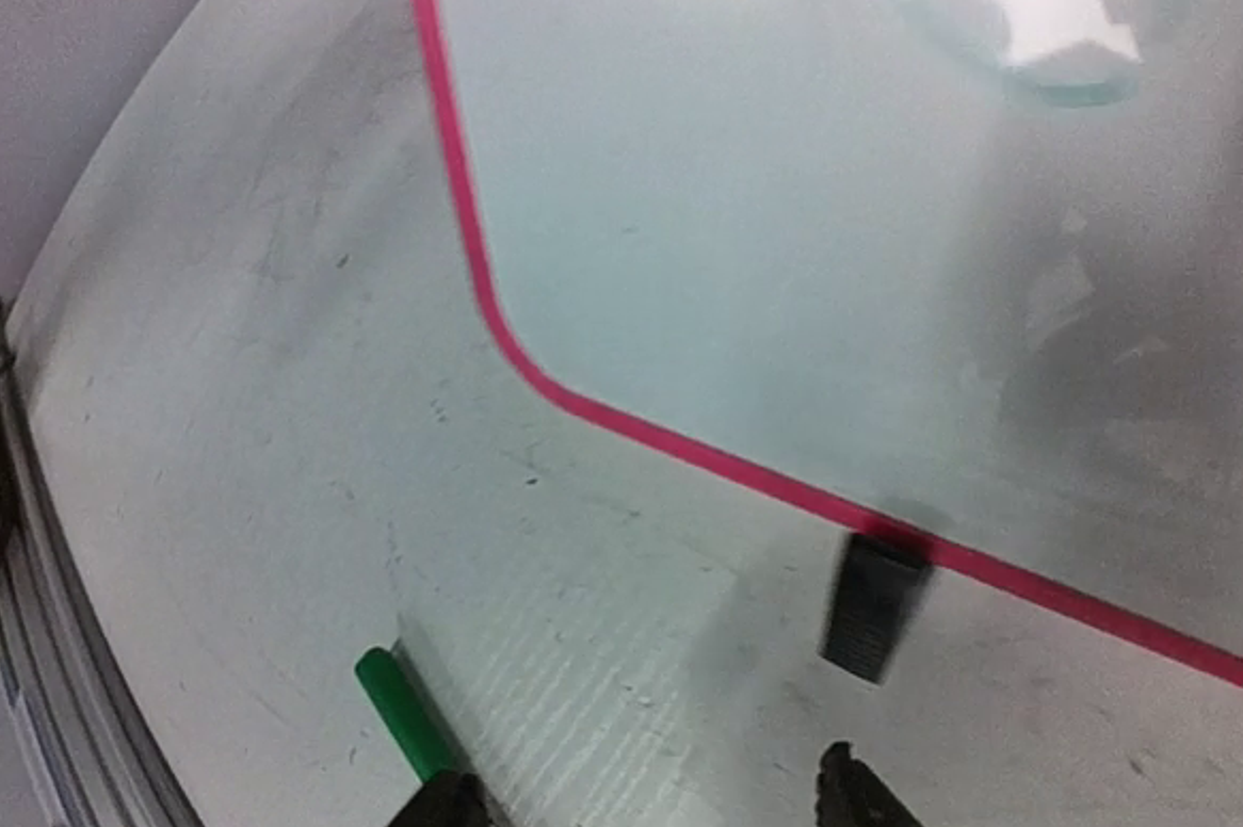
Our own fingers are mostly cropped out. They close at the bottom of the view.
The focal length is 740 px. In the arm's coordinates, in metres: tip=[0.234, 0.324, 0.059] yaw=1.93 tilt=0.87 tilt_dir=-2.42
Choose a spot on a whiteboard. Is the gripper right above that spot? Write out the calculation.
Whiteboard: at (947, 250)
Going straight down, the gripper lands at: (770, 749)
Error right in the image ≈ 0.047 m
Error up in the image ≈ 0.069 m
Image right, in the arm's axes = (cos(yaw), sin(yaw)) = (cos(1.93), sin(1.93)) = (-0.352, 0.936)
Image up, in the arm's axes = (-sin(yaw), cos(yaw)) = (-0.936, -0.352)
Move = error right × image right + error up × image up = 0.047 × (-0.352, 0.936) + 0.069 × (-0.936, -0.352) = (-0.081, 0.020) m
New position = tip + move = (0.234, 0.324) + (-0.081, 0.020) = (0.153, 0.344) m
Length of the move = √((-0.081)² + 0.020²) = 0.083 m
Lined up (within 0.02 m)? 0.083 ≥ 0.02, so no
